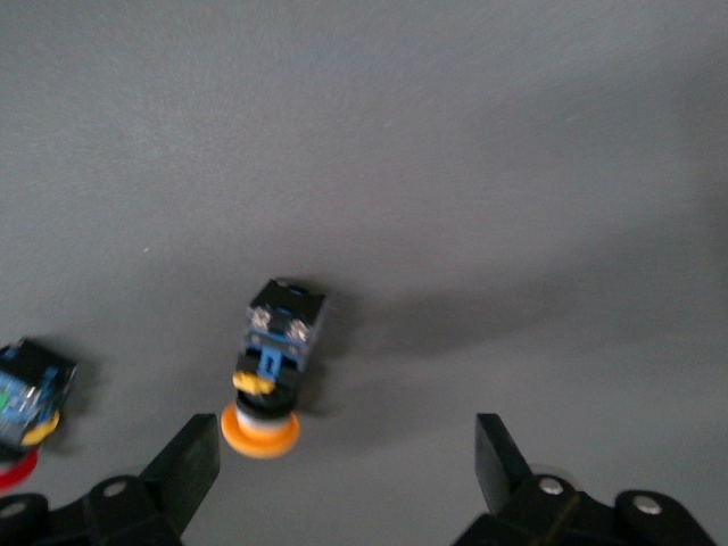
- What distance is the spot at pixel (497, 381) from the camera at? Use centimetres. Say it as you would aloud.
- twenty-three centimetres
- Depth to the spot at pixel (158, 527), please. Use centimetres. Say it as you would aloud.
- eight centimetres
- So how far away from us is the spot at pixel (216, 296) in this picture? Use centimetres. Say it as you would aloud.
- twenty-two centimetres
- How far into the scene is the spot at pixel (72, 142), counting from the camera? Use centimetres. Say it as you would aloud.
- twenty centimetres
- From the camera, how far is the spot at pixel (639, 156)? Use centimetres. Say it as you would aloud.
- nineteen centimetres
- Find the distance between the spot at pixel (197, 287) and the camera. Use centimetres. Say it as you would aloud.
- twenty-two centimetres
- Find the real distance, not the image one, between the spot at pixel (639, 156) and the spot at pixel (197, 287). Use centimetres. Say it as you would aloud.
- twenty-one centimetres
